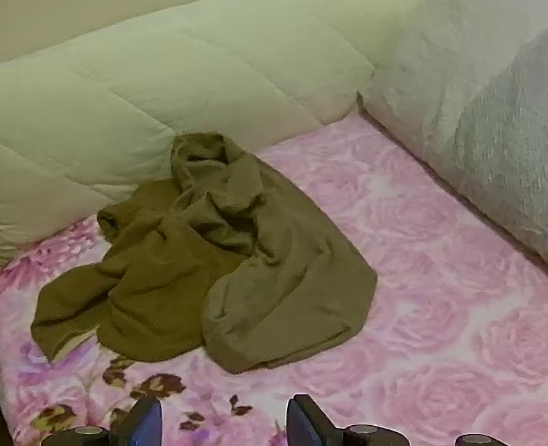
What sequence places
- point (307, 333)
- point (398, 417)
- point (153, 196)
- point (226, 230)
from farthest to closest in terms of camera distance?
point (153, 196)
point (226, 230)
point (307, 333)
point (398, 417)

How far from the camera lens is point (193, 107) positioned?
0.894 metres

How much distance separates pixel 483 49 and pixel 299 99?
362 millimetres

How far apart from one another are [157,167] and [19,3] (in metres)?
0.412

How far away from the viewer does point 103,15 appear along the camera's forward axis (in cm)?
90.8

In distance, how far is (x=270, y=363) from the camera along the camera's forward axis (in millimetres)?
598

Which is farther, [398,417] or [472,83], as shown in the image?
[472,83]

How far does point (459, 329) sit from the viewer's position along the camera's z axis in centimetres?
61.7

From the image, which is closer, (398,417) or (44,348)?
(398,417)

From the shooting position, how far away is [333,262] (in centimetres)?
69.3

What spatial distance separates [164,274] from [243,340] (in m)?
0.142

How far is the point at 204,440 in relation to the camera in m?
0.522

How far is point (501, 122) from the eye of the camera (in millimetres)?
749

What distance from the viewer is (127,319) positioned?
642 millimetres

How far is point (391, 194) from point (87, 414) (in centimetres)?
57.2

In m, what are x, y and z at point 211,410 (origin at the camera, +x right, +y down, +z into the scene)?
(-0.068, 0.209, 0.552)

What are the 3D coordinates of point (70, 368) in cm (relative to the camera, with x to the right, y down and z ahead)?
(-26.0, 18.4, 61.2)

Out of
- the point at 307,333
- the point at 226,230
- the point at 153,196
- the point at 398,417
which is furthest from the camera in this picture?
the point at 153,196

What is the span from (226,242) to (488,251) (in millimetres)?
382

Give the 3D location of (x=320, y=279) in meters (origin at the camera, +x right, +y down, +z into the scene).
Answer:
(0.060, 0.072, 0.668)

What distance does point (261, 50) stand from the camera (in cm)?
93.2

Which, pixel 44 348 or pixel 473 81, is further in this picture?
pixel 473 81

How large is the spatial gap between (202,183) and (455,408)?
516mm
